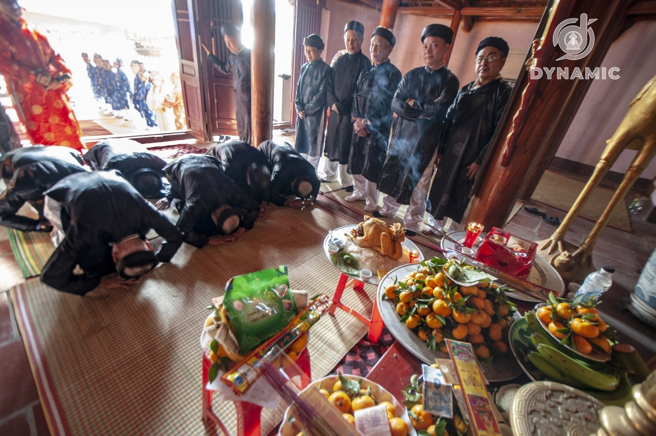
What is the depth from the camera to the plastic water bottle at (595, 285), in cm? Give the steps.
Edge pixels: (613, 267), (581, 300)
True size across the view ≈ 26.7 cm
Apparent size = sqrt((613 - 581)^2 + (300 - 267)^2) = 46 px
Focal length ≈ 270 px
Depth = focal length * true size / apparent size = 270 * 26.7 / 46 = 156.7 cm
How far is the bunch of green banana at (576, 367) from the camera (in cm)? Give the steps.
Edge pixels: (537, 348), (618, 385)
True size across the view ≈ 32.0 cm
Apparent size = sqrt((618 - 537)^2 + (385 - 348)^2) = 89 px
Depth = focal length * true size / apparent size = 270 * 32.0 / 89 = 97.1 cm
